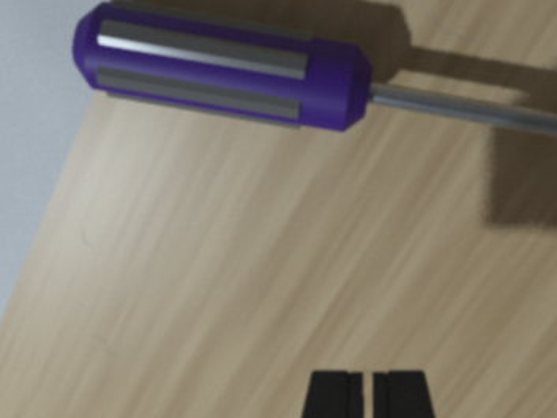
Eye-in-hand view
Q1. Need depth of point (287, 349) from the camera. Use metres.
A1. Maybe 0.168 metres.

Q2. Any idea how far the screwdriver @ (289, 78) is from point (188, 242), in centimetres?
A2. That's roughly 4.5 centimetres.

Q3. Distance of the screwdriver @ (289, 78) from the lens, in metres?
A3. Its depth is about 0.129 metres.

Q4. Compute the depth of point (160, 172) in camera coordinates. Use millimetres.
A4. 155 millimetres or so.

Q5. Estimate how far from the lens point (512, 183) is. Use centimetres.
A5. It's 14.6 centimetres away.

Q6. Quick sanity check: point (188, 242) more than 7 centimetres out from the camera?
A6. yep

